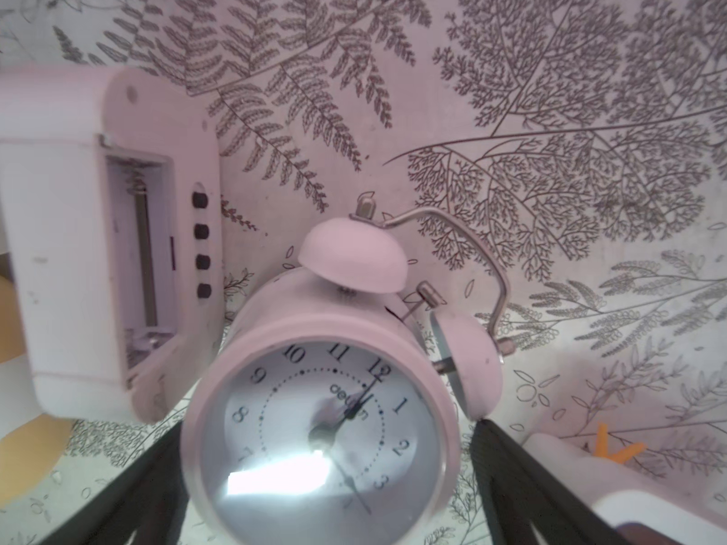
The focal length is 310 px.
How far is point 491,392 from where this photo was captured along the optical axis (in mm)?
94

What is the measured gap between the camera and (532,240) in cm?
12.6

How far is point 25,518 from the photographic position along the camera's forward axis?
0.473ft

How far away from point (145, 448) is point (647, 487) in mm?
200

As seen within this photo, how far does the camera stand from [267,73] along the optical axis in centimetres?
10.7

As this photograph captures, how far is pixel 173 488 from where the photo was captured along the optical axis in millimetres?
80

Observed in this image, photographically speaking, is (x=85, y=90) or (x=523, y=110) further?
(x=523, y=110)

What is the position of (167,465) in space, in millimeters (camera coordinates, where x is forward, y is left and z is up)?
(76, 51, -47)

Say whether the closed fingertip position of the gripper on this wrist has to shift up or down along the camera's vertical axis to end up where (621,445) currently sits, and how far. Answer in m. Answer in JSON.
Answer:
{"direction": "down", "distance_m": 0.022}

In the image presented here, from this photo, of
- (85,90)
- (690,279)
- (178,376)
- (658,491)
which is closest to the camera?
(85,90)

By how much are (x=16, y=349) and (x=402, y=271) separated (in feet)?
0.468

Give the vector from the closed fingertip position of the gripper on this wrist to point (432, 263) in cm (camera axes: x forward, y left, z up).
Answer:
(3.0, -3.6, 5.3)

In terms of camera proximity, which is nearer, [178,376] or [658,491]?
[178,376]

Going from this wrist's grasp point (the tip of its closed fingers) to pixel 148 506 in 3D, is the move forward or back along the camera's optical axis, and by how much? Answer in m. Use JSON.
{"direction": "back", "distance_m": 0.026}

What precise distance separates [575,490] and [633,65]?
0.455 ft

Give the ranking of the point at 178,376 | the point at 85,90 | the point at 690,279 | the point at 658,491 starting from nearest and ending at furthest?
the point at 85,90 < the point at 178,376 < the point at 658,491 < the point at 690,279

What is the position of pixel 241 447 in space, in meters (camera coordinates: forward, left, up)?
(0.088, 0.037, -0.049)

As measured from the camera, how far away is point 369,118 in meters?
0.112

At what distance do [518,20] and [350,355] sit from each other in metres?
0.119

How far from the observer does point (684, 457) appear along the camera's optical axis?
5.91 inches

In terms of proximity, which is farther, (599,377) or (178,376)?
(599,377)

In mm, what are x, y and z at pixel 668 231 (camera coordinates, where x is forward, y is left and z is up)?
(128, -115, 15)

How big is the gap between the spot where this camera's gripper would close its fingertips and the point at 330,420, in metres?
0.010

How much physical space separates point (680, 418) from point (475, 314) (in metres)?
0.100

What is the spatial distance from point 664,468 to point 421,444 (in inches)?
5.30

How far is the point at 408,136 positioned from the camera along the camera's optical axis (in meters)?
0.114

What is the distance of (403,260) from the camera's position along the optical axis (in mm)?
92
